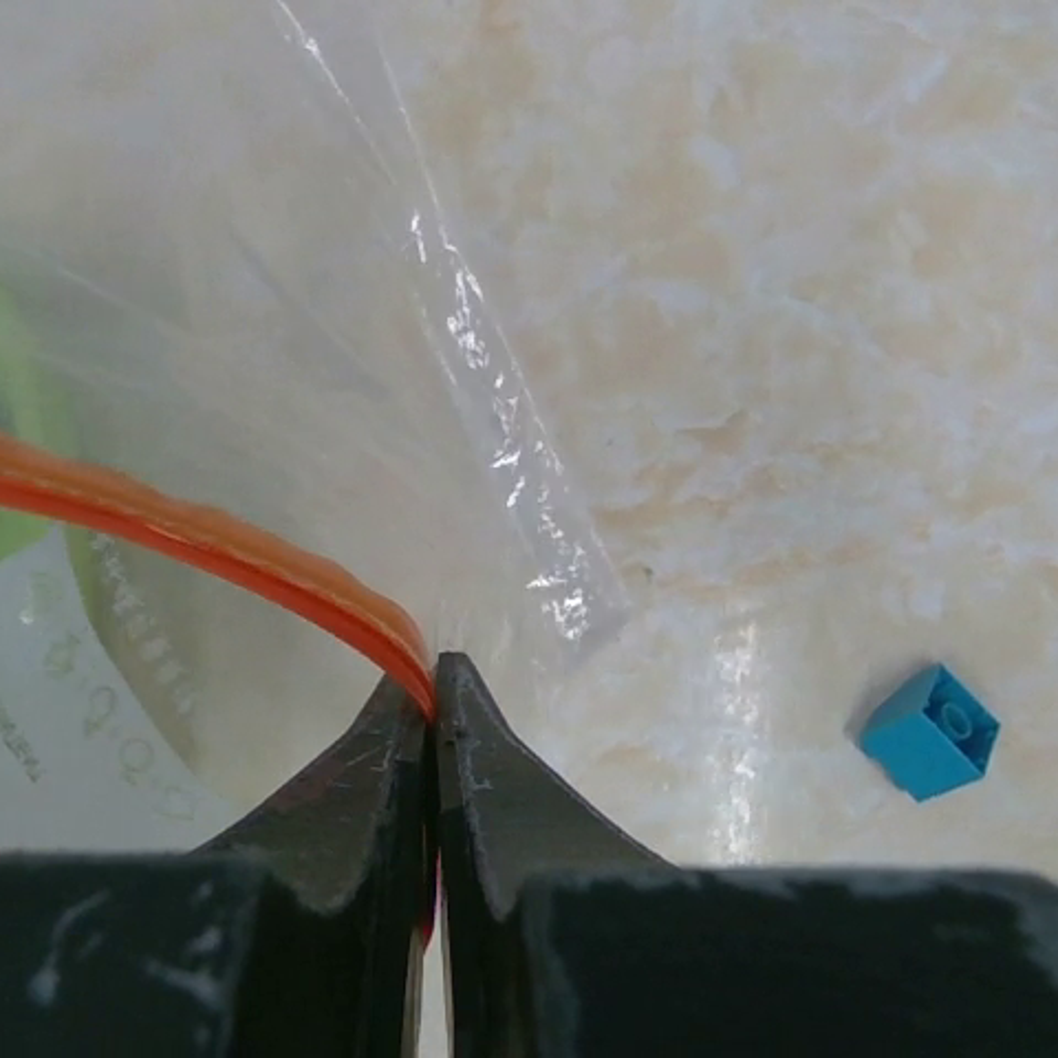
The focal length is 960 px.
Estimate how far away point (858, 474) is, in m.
0.365
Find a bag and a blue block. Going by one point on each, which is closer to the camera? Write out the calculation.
Bag: pixel (27, 380), depth ~ 39.1 cm
Blue block: pixel (929, 737), depth ~ 33.1 cm
Depths: 33.1 < 39.1
Answer: blue block
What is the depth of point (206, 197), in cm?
39.0
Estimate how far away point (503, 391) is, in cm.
37.7
